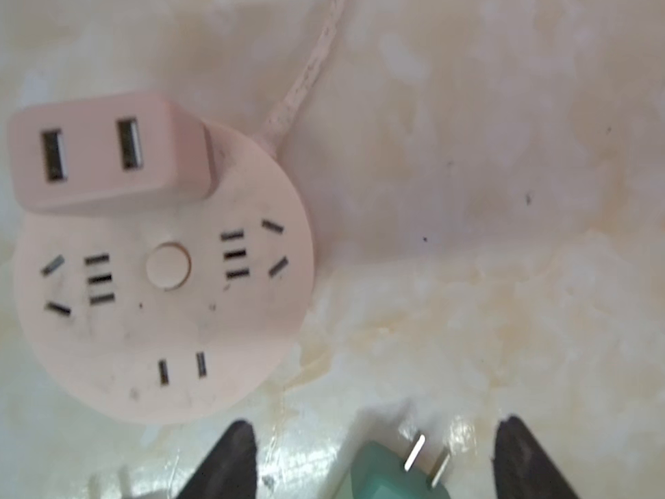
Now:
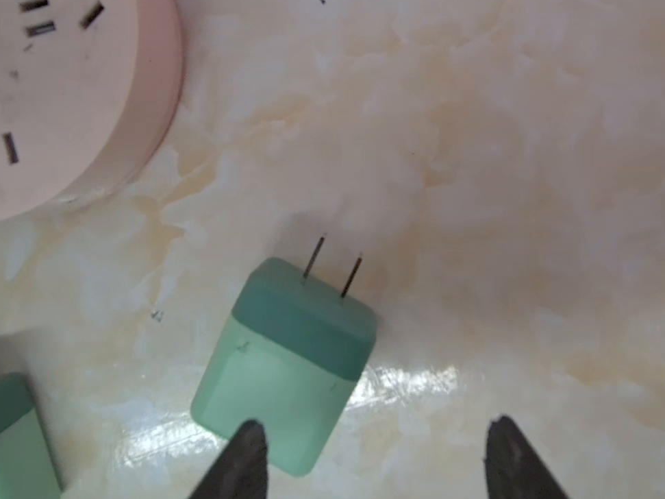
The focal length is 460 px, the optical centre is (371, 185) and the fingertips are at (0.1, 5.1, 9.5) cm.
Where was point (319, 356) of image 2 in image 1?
out of view
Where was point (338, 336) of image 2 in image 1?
out of view
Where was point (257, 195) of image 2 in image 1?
[360, 387]
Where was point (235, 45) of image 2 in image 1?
[355, 266]
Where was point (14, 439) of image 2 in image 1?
out of view
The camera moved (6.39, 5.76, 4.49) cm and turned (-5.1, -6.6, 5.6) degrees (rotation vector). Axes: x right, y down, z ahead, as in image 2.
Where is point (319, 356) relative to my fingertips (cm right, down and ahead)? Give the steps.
Same point in image 1: out of view, so can't triangulate
Depth by eye: about 13.0 cm
Right of the camera: about -1.5 cm
Down from the camera: about 4.5 cm
From the fingertips = (right, down, depth) - fingertips = (-1.5, 4.5, 13.0) - (0.1, 5.1, 9.5) = (-1.6, -0.6, 3.5) cm
Is that point where the fingertips would close? no
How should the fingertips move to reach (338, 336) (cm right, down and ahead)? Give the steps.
Same point in image 1: out of view, so can't triangulate
Depth by eye: about 13.0 cm
Right of the camera: about -0.9 cm
Down from the camera: about 4.0 cm
From the fingertips = (right, down, depth) - fingertips = (-0.9, 4.0, 13.0) - (0.1, 5.1, 9.5) = (-1.0, -1.1, 3.5) cm
Is that point where the fingertips would close? no
